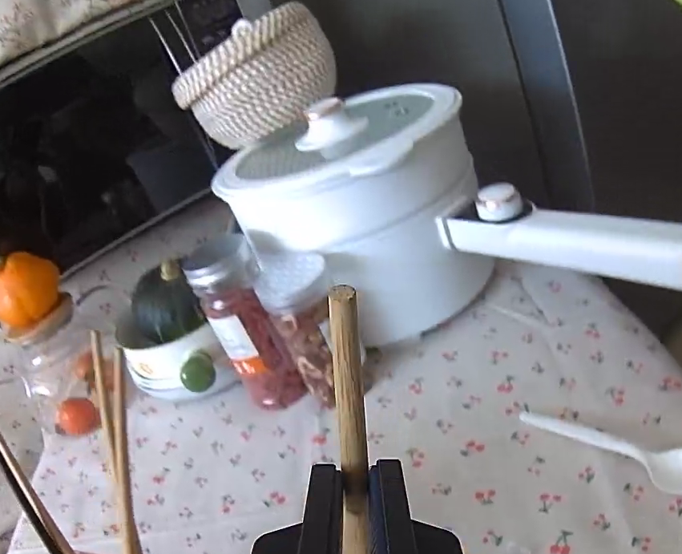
the white plastic spoon at x=634, y=453 compared to the long handle at x=587, y=241, nearer:
the white plastic spoon
Euclidean the green squash at x=163, y=333–the spot at x=95, y=258:
21.6 cm
the green squash at x=163, y=333 range from camera:
55.8 cm
nearer the camera, the single light wooden chopstick at x=349, y=373 or the microwave at x=57, y=164:
the single light wooden chopstick
more distant of the spot at x=582, y=418 / the spot at x=222, y=241:
the spot at x=222, y=241
